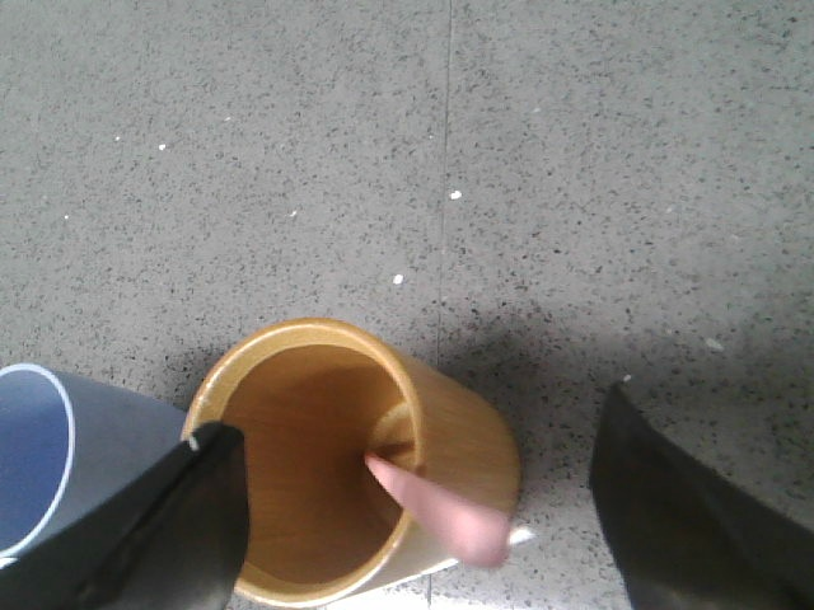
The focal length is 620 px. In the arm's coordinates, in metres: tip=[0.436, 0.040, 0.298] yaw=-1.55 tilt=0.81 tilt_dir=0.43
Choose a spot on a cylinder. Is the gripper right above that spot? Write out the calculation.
Cylinder: at (458, 433)
Going straight down, the gripper lands at: (434, 465)
Offset right in the picture ≈ -0.020 m, after correcting for the viewing angle (in raw pixels, the point is right of the landing spot)
Offset up in the picture ≈ 0.016 m
Picture right, in the arm's axes = (cos(yaw), sin(yaw)) = (cos(-1.55), sin(-1.55)) = (0.021, -1.000)
Picture up, in the arm's axes = (-sin(yaw), cos(yaw)) = (1.000, 0.021)
Move = offset right × picture right + offset up × picture up = -0.020 × (0.021, -1.000) + 0.016 × (1.000, 0.021) = (0.016, 0.020) m
New position = tip + move = (0.436, 0.040) + (0.016, 0.020) = (0.452, 0.060) m
Length of the move = √(0.016² + 0.020²) = 0.026 m
Lined up (within 0.02 m)? 0.026 ≥ 0.02, so no
